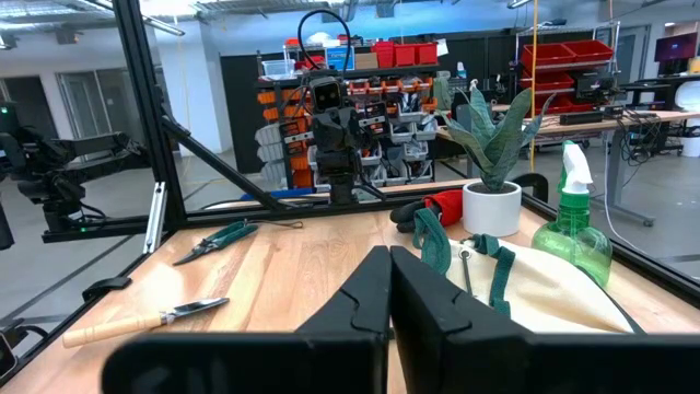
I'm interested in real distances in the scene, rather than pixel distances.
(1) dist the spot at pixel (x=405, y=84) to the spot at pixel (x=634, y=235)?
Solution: approximately 1.881 metres
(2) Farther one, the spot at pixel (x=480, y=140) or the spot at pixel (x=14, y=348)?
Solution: the spot at pixel (x=480, y=140)
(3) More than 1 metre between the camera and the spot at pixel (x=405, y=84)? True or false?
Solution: true
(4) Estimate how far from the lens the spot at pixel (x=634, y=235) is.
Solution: approximately 2.406 metres
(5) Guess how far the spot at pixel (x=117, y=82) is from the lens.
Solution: approximately 4.775 metres
